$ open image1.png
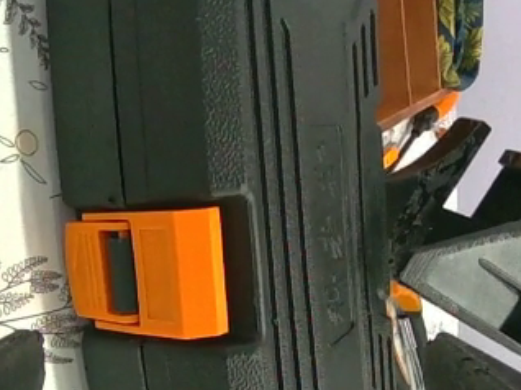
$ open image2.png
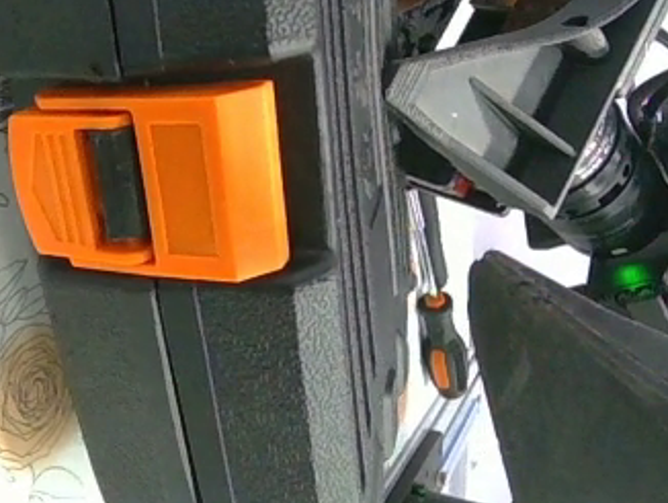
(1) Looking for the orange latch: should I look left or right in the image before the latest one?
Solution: Left
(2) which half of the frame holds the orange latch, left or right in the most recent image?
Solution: Left
